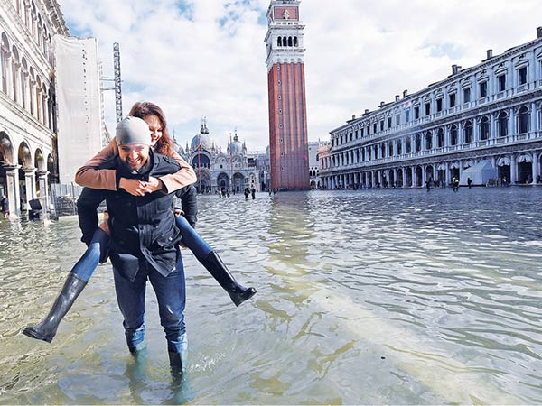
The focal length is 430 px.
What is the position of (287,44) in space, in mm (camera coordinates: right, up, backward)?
(2625, 24976, -68290)

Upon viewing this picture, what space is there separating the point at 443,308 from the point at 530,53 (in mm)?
39966

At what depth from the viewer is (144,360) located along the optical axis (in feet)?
9.93

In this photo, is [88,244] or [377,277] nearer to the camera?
[88,244]

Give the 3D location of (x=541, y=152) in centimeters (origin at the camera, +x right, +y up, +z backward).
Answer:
(2188, 405, -3531)

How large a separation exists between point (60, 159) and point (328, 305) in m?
25.7

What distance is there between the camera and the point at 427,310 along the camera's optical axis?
392 centimetres

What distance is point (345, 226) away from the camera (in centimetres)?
1087

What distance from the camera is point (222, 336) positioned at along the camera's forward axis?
348 centimetres

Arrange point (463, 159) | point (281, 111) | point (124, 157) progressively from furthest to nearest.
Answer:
point (281, 111), point (463, 159), point (124, 157)

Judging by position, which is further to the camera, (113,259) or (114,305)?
(114,305)

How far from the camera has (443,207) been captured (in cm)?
1646

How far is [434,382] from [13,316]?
3.76 metres

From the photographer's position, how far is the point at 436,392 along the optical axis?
8.16ft

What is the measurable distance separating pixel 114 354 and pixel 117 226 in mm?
1133

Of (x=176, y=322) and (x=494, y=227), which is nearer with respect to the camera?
(x=176, y=322)

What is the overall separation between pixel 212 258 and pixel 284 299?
5.87 feet

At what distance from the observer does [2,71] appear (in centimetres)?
1760

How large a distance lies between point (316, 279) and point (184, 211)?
8.84 ft

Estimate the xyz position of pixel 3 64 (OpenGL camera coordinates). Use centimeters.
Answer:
(-1107, 573, -1777)

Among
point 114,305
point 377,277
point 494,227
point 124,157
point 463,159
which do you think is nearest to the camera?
point 124,157

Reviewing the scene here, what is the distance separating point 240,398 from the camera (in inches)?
97.7

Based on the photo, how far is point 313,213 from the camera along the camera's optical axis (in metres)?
16.4
